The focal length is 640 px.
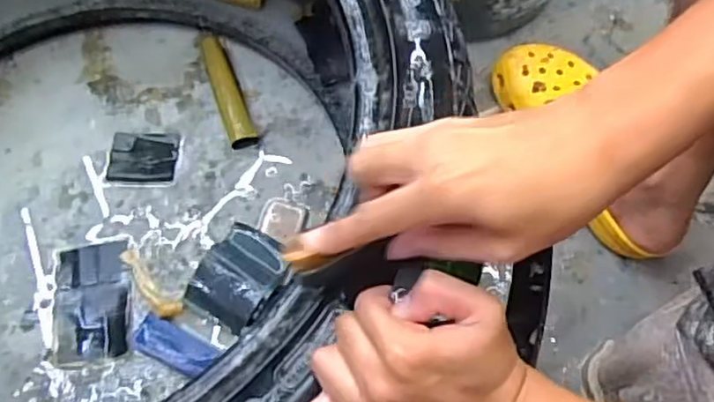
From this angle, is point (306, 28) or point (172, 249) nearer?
point (172, 249)

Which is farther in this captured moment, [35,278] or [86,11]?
[86,11]

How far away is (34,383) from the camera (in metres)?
0.59

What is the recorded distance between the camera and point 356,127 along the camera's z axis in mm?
438

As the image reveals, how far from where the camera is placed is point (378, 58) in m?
0.46

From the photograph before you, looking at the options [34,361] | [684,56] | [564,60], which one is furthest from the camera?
[564,60]

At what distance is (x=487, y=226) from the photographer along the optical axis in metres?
0.29

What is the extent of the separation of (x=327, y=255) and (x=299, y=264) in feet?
0.06

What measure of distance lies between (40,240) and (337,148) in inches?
12.63

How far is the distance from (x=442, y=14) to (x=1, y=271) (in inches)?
19.62

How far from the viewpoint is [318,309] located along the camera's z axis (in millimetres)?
370

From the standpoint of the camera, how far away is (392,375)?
0.996ft

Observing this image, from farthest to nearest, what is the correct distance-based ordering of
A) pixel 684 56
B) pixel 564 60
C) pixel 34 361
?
pixel 564 60 → pixel 34 361 → pixel 684 56

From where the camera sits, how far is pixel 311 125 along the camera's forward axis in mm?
717

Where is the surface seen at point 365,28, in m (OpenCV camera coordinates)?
(0.006, -0.127, 0.470)

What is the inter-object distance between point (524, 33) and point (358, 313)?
546mm

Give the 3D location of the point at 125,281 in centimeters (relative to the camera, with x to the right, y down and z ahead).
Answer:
(-22.9, 8.0, 63.4)

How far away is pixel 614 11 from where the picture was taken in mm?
781

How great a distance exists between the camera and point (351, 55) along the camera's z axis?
466 mm

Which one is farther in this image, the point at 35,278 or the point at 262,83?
the point at 262,83

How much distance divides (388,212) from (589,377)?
403mm

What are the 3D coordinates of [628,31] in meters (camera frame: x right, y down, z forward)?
(0.328, -0.205, 0.772)

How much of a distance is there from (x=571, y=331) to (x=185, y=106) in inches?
18.73
